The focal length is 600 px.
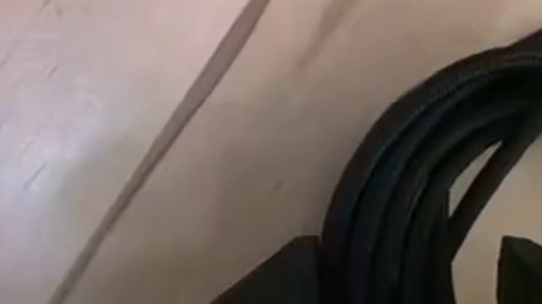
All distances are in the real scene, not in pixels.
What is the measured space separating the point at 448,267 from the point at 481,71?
3.6 centimetres

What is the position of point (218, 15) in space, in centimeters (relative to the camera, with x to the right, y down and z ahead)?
(-0.9, -2.4, 10.9)

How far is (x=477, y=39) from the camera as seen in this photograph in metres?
0.118

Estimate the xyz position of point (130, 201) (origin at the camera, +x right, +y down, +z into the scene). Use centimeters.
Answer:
(-2.2, 0.8, 10.4)

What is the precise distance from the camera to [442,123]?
106 mm

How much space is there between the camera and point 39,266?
0.101 m

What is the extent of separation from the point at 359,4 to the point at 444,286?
55 mm

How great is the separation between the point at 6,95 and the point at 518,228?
0.311 feet

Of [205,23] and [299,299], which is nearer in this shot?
[299,299]

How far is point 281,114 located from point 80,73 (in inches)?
1.32

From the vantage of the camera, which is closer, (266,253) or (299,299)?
(299,299)

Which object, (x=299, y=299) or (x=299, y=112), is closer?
(x=299, y=299)

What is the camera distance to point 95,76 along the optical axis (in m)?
0.105

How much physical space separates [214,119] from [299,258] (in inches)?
1.15

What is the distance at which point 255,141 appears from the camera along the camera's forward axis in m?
0.108

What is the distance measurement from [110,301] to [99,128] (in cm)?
2.8

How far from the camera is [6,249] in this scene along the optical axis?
10.0 centimetres

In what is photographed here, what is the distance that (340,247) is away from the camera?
102mm

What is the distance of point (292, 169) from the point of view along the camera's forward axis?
0.109 m

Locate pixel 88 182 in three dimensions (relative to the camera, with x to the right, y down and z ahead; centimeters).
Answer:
(-2.9, 0.5, 10.3)

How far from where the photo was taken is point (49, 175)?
0.335ft
